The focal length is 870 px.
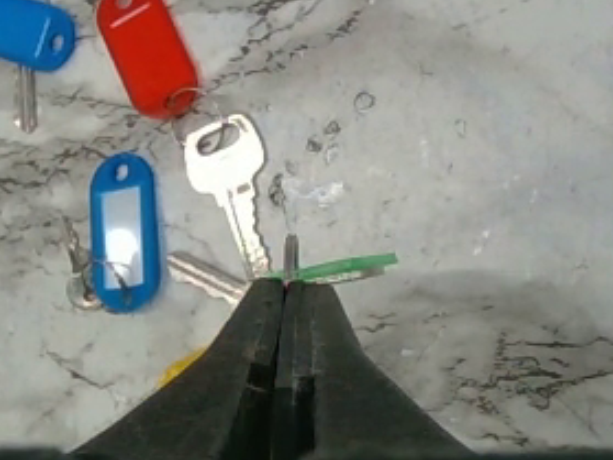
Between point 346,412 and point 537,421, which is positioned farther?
point 537,421

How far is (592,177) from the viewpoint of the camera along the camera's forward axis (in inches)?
8.29

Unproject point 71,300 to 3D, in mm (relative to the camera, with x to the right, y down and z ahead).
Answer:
(-73, 22, 274)

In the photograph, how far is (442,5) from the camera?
0.750ft

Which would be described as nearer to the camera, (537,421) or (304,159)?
(537,421)

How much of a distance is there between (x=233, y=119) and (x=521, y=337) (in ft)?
0.34

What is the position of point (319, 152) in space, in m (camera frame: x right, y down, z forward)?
(0.004, -0.022, 0.242)

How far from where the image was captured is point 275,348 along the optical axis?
109 mm

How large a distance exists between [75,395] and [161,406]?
0.20 metres

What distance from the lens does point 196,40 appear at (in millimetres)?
262

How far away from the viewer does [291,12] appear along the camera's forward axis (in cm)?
24.8

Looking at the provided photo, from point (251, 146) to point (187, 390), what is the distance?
0.527 ft

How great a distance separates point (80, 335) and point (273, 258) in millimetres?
72

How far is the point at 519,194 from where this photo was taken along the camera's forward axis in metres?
0.22

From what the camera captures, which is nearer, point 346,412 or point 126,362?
point 346,412

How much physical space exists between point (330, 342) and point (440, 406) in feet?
0.40

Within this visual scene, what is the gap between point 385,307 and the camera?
232 millimetres

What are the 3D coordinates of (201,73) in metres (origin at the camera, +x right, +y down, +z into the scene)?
(-0.032, -0.047, 0.260)

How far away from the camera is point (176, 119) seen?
263 millimetres

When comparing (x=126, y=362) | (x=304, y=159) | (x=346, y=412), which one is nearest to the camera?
(x=346, y=412)

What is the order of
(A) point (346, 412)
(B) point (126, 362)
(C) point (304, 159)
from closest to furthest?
1. (A) point (346, 412)
2. (C) point (304, 159)
3. (B) point (126, 362)

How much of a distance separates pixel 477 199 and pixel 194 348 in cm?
9.5

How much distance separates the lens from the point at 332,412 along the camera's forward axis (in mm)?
88
